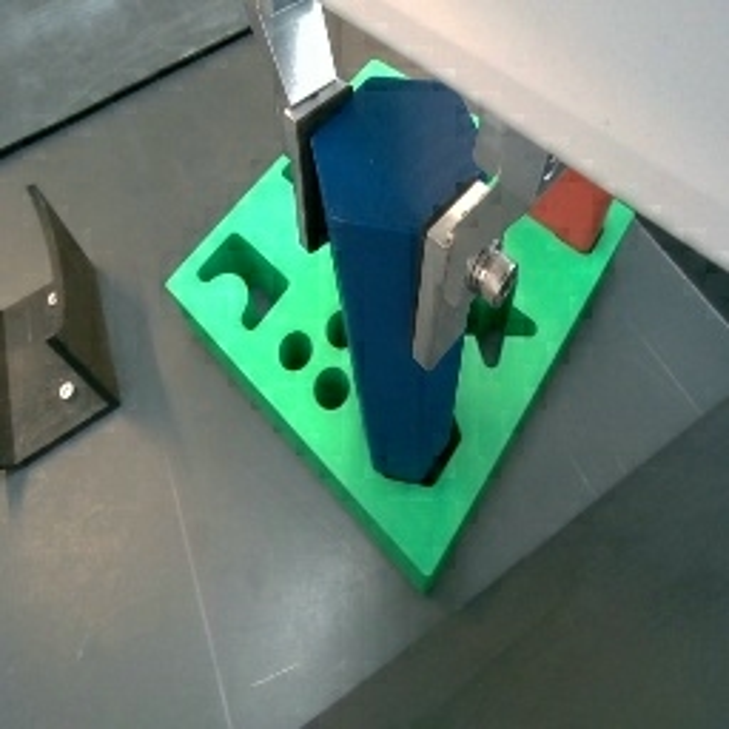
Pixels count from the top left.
Operator: Depth of the peg at <397, 314> from the viewer? Tell me briefly.
Robot: Its depth is about 140mm.
Operator: What's the camera depth reading for the point at <710, 545>? Tell me briefly.
Robot: Depth: 212mm.
Operator: I need the actual distance from the peg at <397, 314> to the point at <354, 636>, not the on-screen one. Tell me briefly.
Robot: About 181mm apart.
Operator: How do the point at <345, 200> and the point at <670, 479> compare, which is closer to the camera? Tell me briefly.
Robot: That's the point at <345, 200>.
